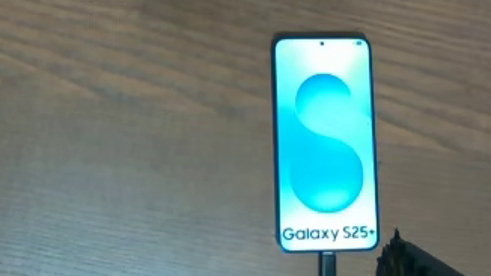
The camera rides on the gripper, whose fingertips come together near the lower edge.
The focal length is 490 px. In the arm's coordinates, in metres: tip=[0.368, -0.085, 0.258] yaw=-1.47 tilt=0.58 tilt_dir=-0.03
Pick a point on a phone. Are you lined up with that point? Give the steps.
Phone: at (326, 141)
Going straight down, the gripper lands at: (144, 183)
Gap right in the picture ≈ 0.133 m
Gap up in the picture ≈ 0.033 m
Picture right, in the arm's axes = (cos(yaw), sin(yaw)) = (cos(-1.47), sin(-1.47)) = (0.101, -0.995)
Picture up, in the arm's axes = (-sin(yaw), cos(yaw)) = (0.995, 0.101)
Move = gap right * picture right + gap up * picture up = 0.133 * (0.101, -0.995) + 0.033 * (0.995, 0.101) = (0.046, -0.129) m
Goal = tip + move = (0.368, -0.085) + (0.046, -0.129) = (0.414, -0.214) m
Length of the move = sqrt(0.046^2 + (-0.129)^2) = 0.137 m
Lined up (within 0.02 m)? 0.137 >= 0.02, so no
